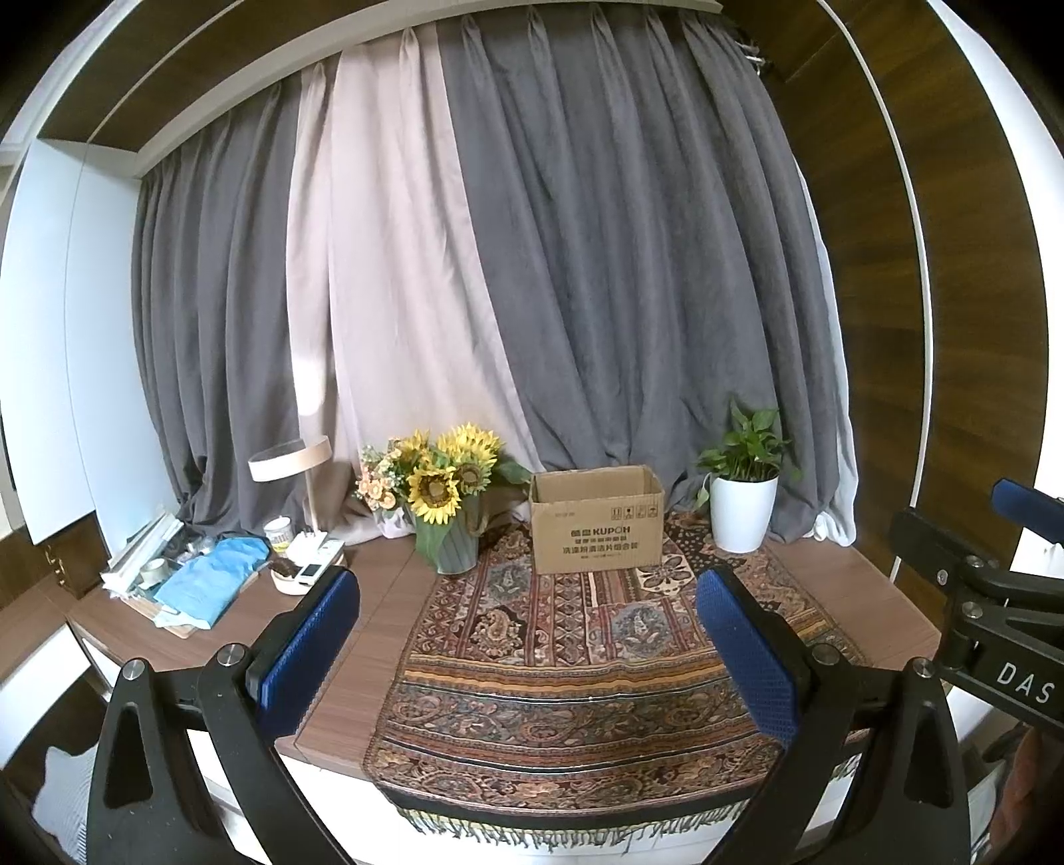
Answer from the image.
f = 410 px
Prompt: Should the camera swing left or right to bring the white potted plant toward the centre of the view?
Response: right

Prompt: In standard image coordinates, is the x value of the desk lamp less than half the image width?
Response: yes

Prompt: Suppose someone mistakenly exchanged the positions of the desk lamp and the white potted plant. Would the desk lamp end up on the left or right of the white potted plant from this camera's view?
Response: right

